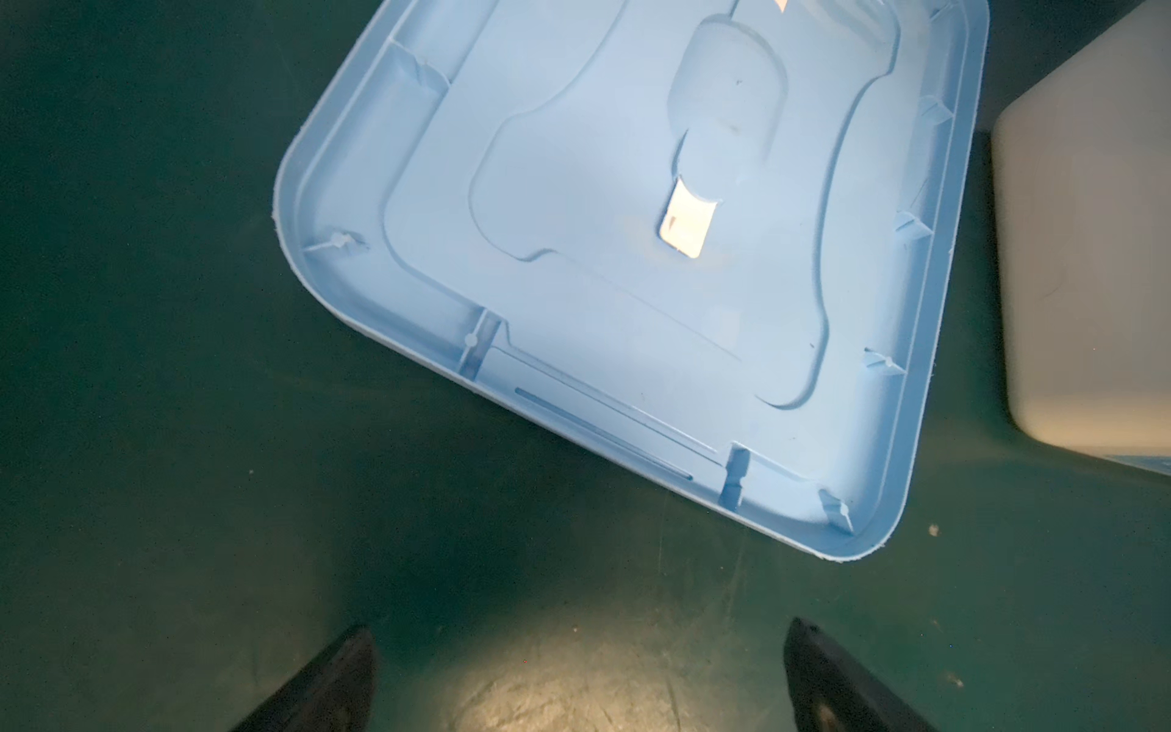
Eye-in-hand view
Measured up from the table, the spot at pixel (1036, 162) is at 0.022 meters.
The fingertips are 0.043 meters off the table.
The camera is 0.140 meters above the table.
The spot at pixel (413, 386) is 0.000 meters above the table.
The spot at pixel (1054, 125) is 0.028 meters above the table.
